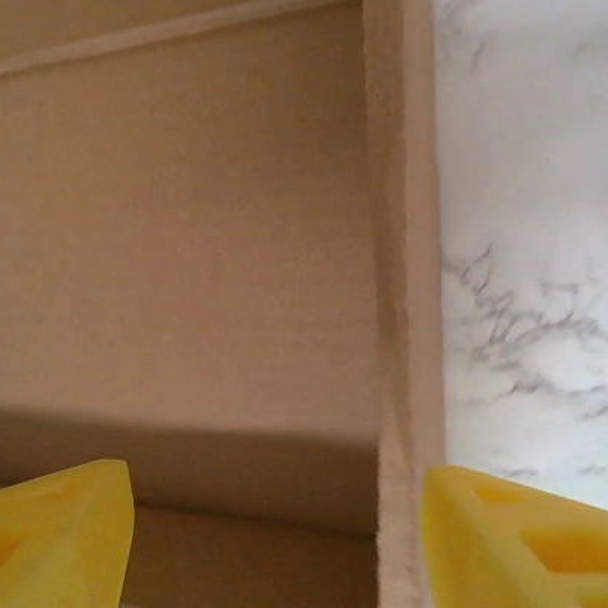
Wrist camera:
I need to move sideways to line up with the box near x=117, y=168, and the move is 2.1 inches to the left.
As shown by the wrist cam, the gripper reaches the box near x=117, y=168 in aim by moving up.
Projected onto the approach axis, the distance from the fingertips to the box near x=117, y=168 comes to 4.9 inches.
